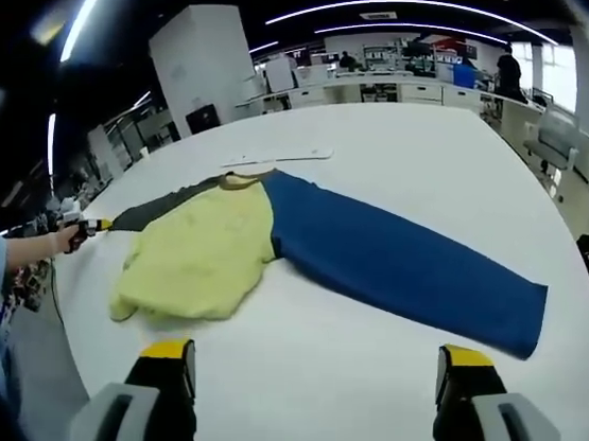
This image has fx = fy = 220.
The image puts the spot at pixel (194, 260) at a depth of 265 mm.
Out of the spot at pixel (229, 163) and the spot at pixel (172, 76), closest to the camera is the spot at pixel (229, 163).
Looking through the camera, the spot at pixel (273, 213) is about 315 mm away.
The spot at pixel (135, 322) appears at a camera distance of 223 mm.
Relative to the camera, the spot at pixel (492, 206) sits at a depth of 223 mm.
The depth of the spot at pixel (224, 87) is 2490 mm.
